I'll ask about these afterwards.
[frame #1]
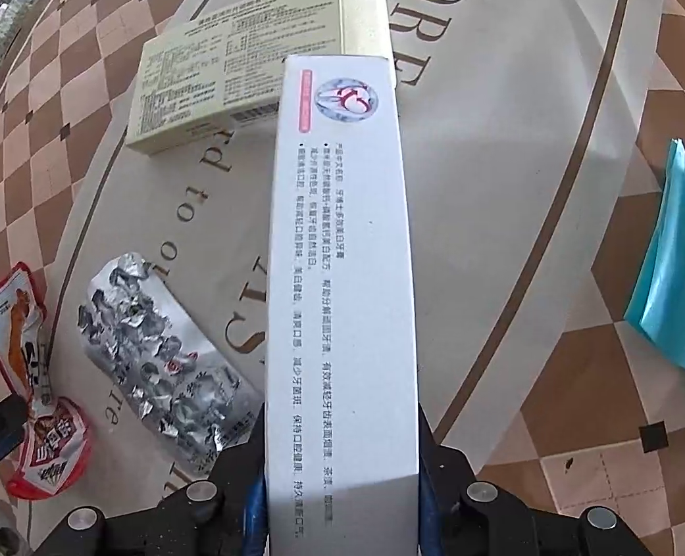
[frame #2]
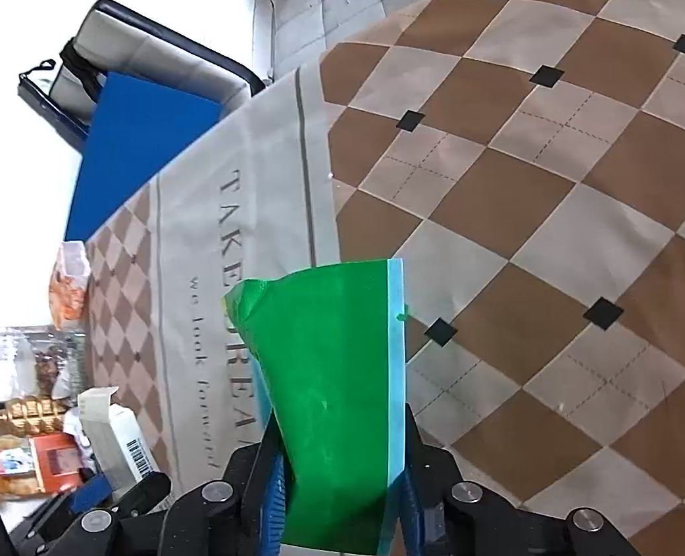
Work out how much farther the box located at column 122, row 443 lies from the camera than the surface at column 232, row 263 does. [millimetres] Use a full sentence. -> The box located at column 122, row 443 is farther from the camera than the surface at column 232, row 263 by 78 millimeters.
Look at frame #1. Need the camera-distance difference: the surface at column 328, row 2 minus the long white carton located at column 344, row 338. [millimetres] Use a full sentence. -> The depth gap between the long white carton located at column 344, row 338 and the farther surface at column 328, row 2 is 95 millimeters.
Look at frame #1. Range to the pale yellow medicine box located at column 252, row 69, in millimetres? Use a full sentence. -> The range from the camera to the pale yellow medicine box located at column 252, row 69 is 197 millimeters.
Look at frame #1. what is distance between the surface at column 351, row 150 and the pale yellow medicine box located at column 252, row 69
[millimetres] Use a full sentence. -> The actual distance between the surface at column 351, row 150 and the pale yellow medicine box located at column 252, row 69 is close to 128 millimeters.
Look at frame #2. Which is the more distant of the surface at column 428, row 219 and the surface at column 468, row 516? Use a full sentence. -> Between the surface at column 428, row 219 and the surface at column 468, row 516, the one lying at greater depth is the surface at column 428, row 219.
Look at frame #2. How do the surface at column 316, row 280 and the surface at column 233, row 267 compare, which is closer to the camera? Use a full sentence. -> Of the surface at column 316, row 280 and the surface at column 233, row 267, the camera is closer to the surface at column 316, row 280.
